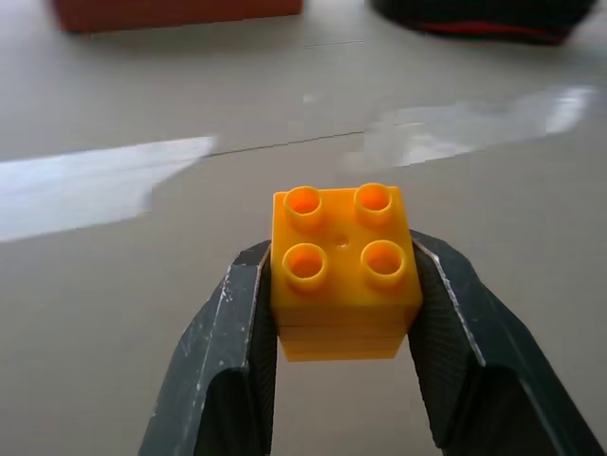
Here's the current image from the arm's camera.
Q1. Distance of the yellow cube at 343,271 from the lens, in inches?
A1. Somewhere near 3.2 in.

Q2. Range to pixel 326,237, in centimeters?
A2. Looks like 8.7 cm.

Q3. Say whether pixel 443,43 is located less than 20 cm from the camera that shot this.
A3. nope

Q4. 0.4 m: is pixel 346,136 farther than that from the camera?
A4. nope

